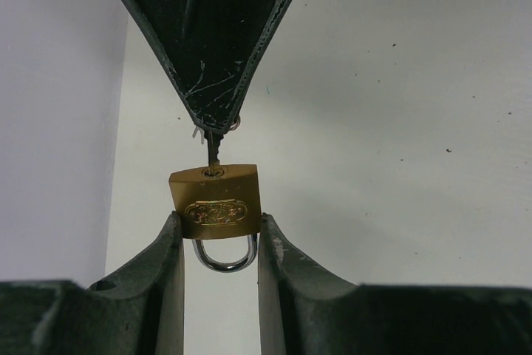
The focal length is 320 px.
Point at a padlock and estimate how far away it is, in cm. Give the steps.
Position in the image: (216, 197)
Edges: (175, 206), (259, 198)
Apparent span = √((259 − 175)² + (206 − 198)²) = 84 px
Physical span ≈ 3.5 cm
Depth = focal length × physical span ÷ apparent span = 320 × 3.5 ÷ 84 = 13.3 cm
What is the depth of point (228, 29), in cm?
9.2
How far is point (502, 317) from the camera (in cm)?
3.2
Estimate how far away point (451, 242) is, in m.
0.28
